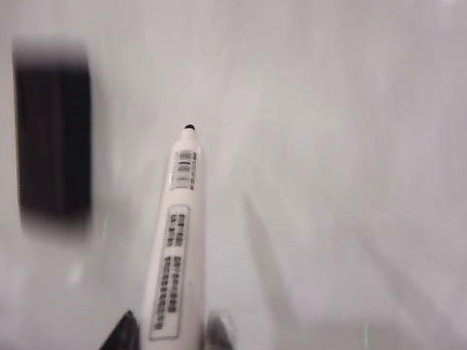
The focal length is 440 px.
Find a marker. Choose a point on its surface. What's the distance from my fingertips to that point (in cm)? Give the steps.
Where the fingertips would meet: at (167, 329), depth ≈ 9.6 cm
Marker: at (174, 300), depth ≈ 10.2 cm
Ahead = object depth - fingertip depth = 10.2 - 9.6 = 0.6 cm
Right of the fingertips ≈ 0.1 cm
Down from the fingertips ≈ -0.4 cm
Total distance = √(ahead² + right² + down²) = √(0.6² + 0.1² + (-0.4)²) = 0.7 cm
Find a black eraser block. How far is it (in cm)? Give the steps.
Location: (51, 77)
Edges: (50, 49), (57, 216)
Size in pixels = √((57 - 50)² + (216 - 49)²) = 167 px
Actual size ≈ 12.3 cm
Distance = focal length · actual size / size in pixels = 440 · 12.3 / 167 = 32.4 cm
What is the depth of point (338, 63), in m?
0.25
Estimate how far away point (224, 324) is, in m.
0.31
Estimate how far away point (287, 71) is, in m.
0.26
